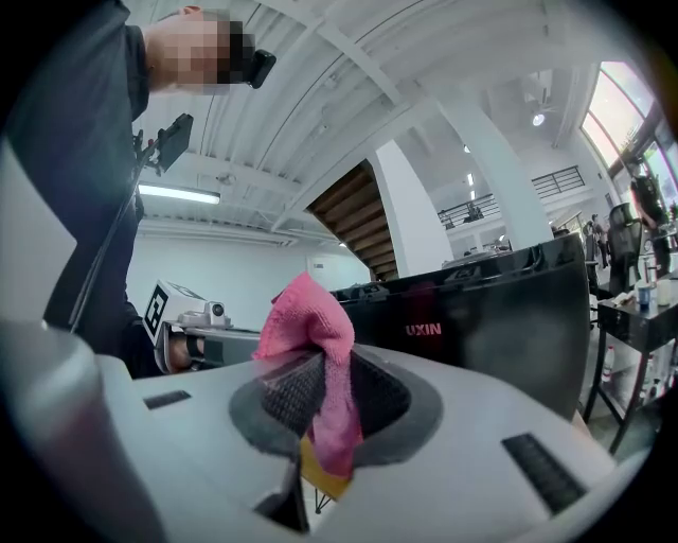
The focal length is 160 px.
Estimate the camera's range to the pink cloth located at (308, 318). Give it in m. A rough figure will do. 0.08 metres.
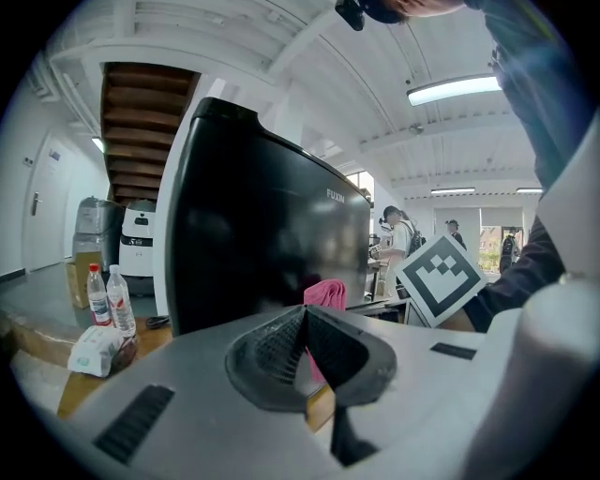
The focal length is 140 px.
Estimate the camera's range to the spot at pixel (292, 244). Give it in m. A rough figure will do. 0.17 metres.
